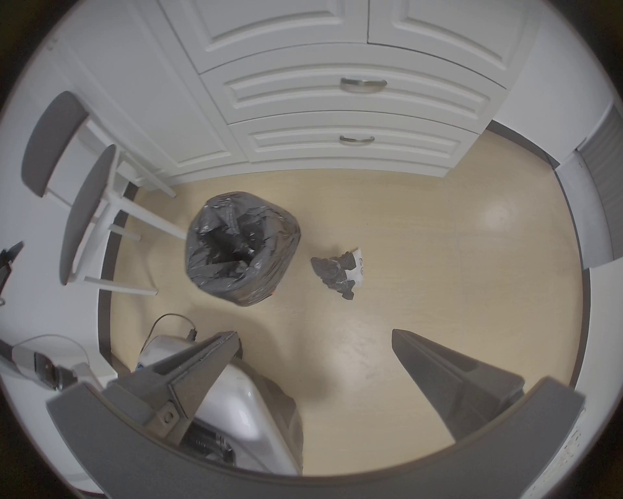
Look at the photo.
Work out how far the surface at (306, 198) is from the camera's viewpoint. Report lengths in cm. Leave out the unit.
60.8
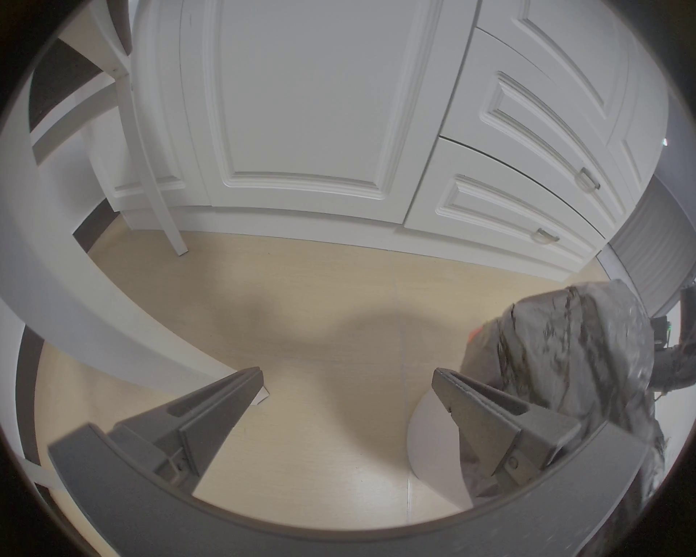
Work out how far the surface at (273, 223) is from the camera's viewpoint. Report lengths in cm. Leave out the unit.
37.9
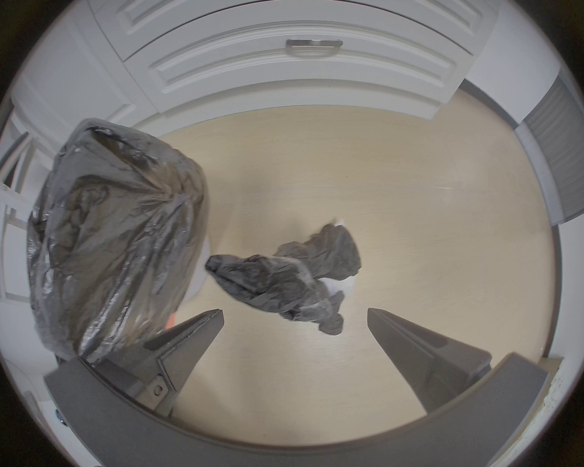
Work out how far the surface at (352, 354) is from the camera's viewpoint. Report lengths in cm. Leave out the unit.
21.5
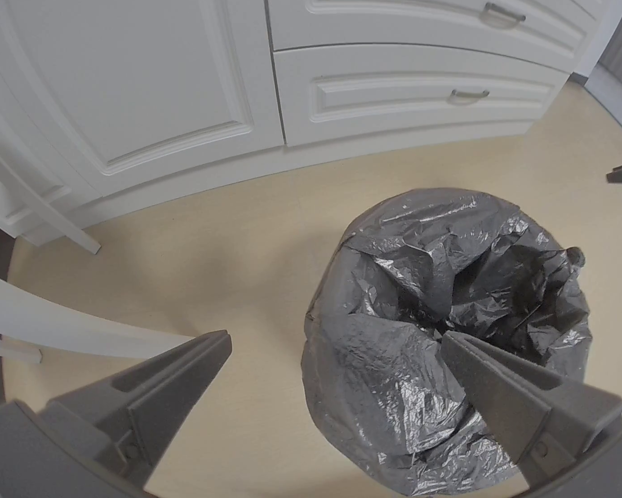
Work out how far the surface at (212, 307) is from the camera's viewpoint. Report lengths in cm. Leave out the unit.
39.0
